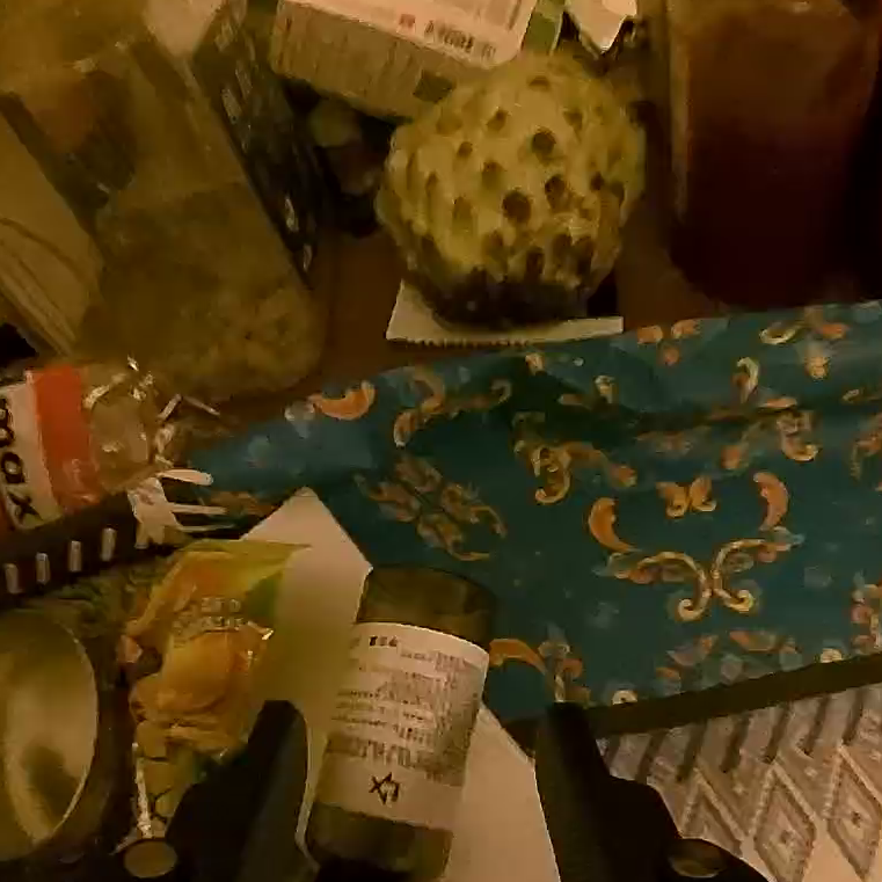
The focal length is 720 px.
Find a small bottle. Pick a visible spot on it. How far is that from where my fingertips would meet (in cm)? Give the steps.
Where the fingertips would meet: pixel (419, 744), depth ≈ 12.9 cm
Small bottle: pixel (378, 831), depth ≈ 11.0 cm
Ahead = object depth − fingertip depth = 11.0 − 12.9 = -1.9 cm
Right of the fingertips ≈ -0.7 cm
Down from the fingertips ≈ 1.0 cm
Distance = √(ahead² + right² + down²) = √((-1.9)² + (-0.7)² + 1.0²) = 2.3 cm
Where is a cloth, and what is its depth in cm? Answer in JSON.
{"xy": [680, 507], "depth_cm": 16.2}
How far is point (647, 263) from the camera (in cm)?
19.7
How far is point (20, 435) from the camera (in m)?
0.157
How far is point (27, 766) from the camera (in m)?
0.166
